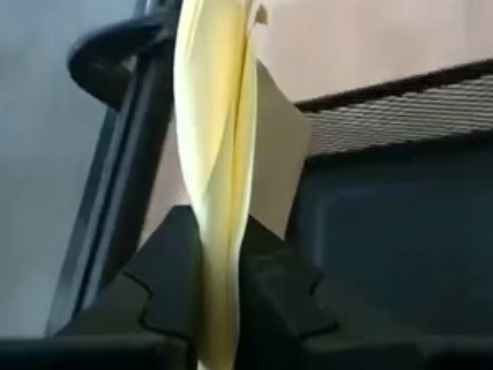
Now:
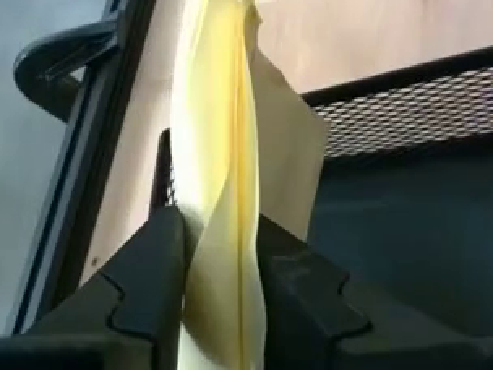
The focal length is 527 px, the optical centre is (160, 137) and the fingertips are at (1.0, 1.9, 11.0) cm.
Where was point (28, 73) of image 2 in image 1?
[82, 62]
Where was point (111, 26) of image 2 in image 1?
[161, 18]
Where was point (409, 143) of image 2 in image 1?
[454, 133]
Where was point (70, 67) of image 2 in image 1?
[123, 57]
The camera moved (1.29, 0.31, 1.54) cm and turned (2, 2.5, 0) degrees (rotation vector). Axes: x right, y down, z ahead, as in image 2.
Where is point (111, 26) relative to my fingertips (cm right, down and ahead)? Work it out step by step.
Same point in image 1: (161, 18)
Lens distortion: small
With the camera's turn undone = (161, 18) rotated by (-2, -2.5, 0) degrees = (138, 37)
Disparity in x = 138 − 111 = 27 px
Pixels from centre = 138 − 160 = -22 px
Depth = (focal length × move right − pixels from centre × move ahead) / disparity = (527 × 1.29 − (-22) × 1.54) / 27 = (679.83 − (-33.88)) / 27 = 713.71 / 27 = 26.4 cm
Right of the camera = (x − centre x) × depth / focal length = (111 − 160) × 26.4 / 527 = -2.5 cm
Down from the camera = (y − centre y) × depth / focal length = (26 − 137) × 26.4 / 527 = -5.6 cm
Offset = (right, down, depth) − fingertips = (-2.5, -5.6, 26.4) − (1.0, 1.9, 11.0) = (-3.5, -7.5, 15.4) cm
Is that point where the fingertips would close? no
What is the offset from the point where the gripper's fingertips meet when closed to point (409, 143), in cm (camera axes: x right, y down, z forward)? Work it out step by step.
Same point in image 1: (454, 133)
Lens distortion: small
With the camera's turn undone = (454, 133) rotated by (-2, -2.5, 0) degrees = (425, 151)
Disparity in x = 425 − 409 = 16 px
Pixels from centre = 425 − 160 = 265 px
Depth = (focal length × move right − pixels from centre × move ahead) / disparity = (527 × 1.29 − 265 × 1.54) / 16 = (679.83 − 408.1) / 16 = 271.73 / 16 = 17.0 cm
Right of the camera = (x − centre x) × depth / focal length = (409 − 160) × 17.0 / 527 = 8.0 cm
Down from the camera = (y − centre y) × depth / focal length = (143 − 137) × 17.0 / 527 = 0.2 cm
Offset = (right, down, depth) − fingertips = (8.0, 0.2, 17.0) − (1.0, 1.9, 11.0) = (7.0, -1.7, 6.0) cm
Is that point where the fingertips would close? no
